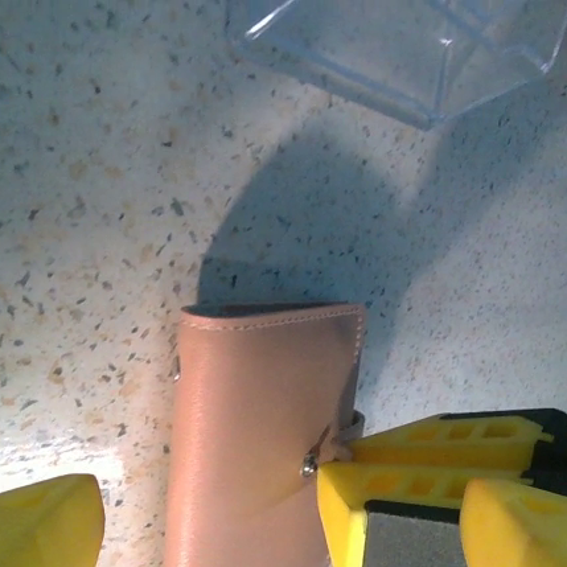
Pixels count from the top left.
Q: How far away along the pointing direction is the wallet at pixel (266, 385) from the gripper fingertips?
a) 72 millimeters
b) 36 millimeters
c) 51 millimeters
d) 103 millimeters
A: c) 51 millimeters
